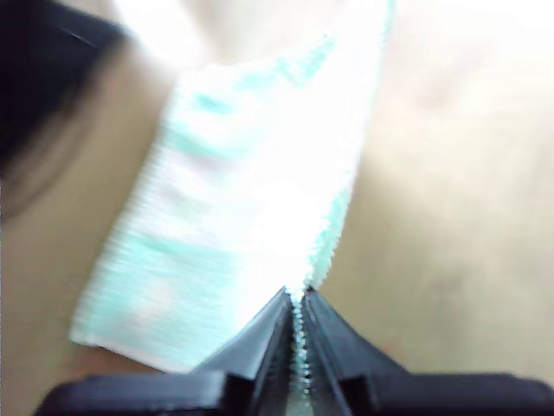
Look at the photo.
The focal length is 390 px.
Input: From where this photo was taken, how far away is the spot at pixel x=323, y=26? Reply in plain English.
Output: It's roughly 37.1 centimeters from the lens.
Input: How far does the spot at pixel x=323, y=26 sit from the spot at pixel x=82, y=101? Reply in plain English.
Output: Close to 23.3 centimeters.
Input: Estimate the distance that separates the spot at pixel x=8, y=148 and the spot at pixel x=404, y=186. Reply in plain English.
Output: roughly 33.3 centimeters
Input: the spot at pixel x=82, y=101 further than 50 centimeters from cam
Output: No.
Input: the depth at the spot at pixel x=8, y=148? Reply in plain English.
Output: Around 33.8 centimeters.
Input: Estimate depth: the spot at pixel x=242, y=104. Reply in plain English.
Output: 34.2 centimeters, roughly.
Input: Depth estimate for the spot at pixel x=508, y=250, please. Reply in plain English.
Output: Its depth is about 27.0 centimeters.
